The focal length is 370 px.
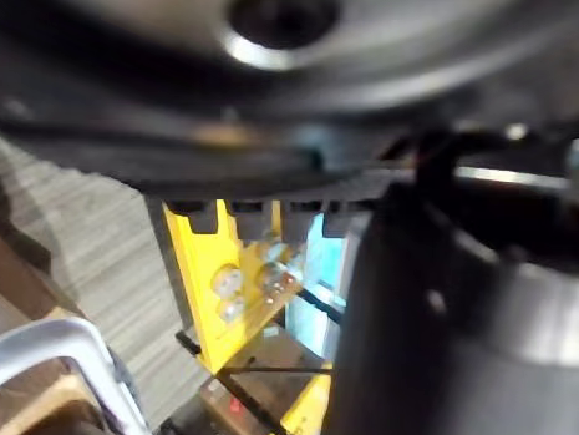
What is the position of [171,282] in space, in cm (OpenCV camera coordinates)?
(-40.4, 22.6, 124.6)

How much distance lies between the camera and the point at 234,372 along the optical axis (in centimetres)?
129.1

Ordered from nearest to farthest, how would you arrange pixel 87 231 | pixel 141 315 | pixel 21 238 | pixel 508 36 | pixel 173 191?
pixel 508 36 < pixel 173 191 < pixel 21 238 < pixel 87 231 < pixel 141 315

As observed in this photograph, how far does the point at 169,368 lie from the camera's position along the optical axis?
1456 millimetres

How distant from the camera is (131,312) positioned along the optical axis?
1.147 meters

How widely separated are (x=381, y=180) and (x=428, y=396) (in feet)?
0.117

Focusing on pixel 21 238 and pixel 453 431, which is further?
pixel 21 238

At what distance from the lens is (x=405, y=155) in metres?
0.056

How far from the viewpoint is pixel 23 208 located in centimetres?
77.8

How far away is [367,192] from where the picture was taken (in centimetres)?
7.6

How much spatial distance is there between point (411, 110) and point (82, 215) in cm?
98.8

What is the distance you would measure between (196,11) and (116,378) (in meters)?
0.451

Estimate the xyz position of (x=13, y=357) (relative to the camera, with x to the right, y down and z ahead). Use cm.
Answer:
(-21.4, 10.8, 27.3)

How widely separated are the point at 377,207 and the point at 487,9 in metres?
0.031

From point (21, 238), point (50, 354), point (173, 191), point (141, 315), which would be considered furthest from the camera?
point (141, 315)

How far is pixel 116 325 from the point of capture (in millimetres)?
1115

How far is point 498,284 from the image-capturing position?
0.139ft

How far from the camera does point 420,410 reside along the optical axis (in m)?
0.049

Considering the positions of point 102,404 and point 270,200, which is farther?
point 102,404

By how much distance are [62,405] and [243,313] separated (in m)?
0.907

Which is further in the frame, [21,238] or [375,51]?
[21,238]

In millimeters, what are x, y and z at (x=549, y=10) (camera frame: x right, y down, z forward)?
(27, -21, 42)

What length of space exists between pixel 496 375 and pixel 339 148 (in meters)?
0.034
